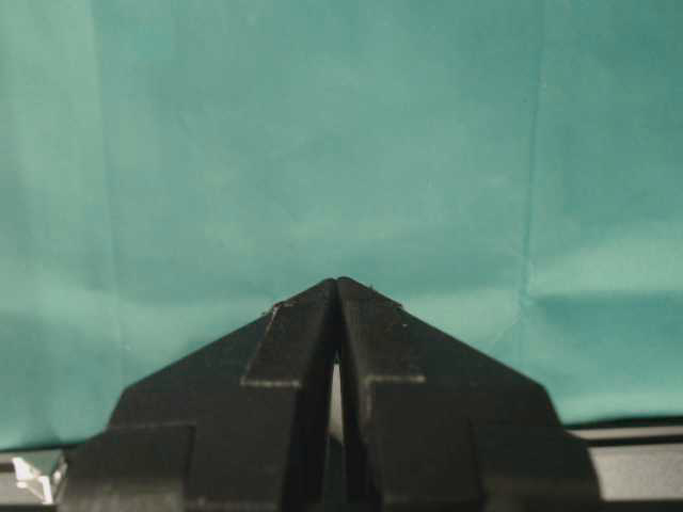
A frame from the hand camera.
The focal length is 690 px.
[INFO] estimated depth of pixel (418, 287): 365mm
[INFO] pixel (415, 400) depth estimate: 80mm
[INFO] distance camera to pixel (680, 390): 393mm
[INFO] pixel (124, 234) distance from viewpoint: 347mm
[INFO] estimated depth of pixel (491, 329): 374mm
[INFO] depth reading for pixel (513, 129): 345mm
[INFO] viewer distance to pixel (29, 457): 372mm
